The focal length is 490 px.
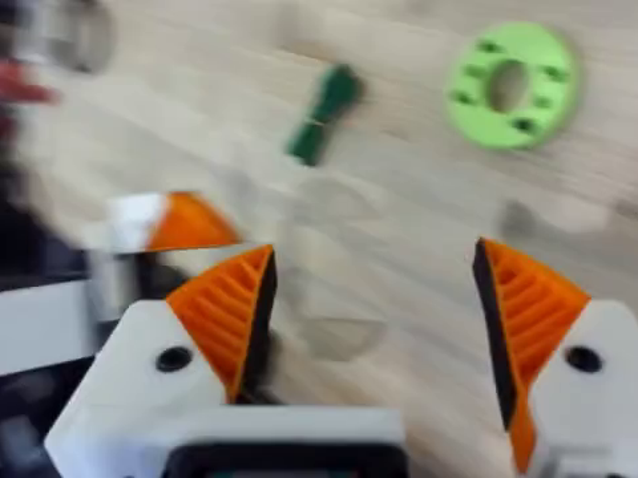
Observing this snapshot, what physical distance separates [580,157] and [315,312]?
0.289 metres

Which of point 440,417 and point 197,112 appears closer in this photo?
point 440,417

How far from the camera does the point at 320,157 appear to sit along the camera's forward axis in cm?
47.4

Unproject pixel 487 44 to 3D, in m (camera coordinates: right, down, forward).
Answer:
(0.123, -0.142, 0.343)

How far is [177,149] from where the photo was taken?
2.011 feet

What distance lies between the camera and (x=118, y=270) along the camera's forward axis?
1.195 ft

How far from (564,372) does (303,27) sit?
450mm

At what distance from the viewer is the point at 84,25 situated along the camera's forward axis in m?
0.715

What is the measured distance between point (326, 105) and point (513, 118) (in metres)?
0.169

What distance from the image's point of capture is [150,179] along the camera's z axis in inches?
25.80

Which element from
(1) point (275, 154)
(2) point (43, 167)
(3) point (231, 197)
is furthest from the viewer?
(2) point (43, 167)

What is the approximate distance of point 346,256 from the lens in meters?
0.469

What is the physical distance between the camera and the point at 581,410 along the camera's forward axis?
84 millimetres

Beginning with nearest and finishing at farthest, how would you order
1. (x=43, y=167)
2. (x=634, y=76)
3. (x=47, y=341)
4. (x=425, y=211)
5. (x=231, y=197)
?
(x=634, y=76) → (x=47, y=341) → (x=425, y=211) → (x=231, y=197) → (x=43, y=167)

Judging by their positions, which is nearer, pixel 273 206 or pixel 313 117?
pixel 313 117

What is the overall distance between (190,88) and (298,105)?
17.0 centimetres

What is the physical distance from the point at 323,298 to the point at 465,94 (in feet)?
0.787

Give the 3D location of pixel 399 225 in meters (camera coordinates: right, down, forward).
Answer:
(0.072, -0.012, 0.427)

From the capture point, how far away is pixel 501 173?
364 millimetres

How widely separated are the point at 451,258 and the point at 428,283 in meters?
0.032

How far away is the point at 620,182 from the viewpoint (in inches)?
12.32

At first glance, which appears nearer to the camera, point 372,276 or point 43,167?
point 372,276

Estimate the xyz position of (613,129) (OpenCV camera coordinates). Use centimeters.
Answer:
(19.9, -7.4, 31.1)
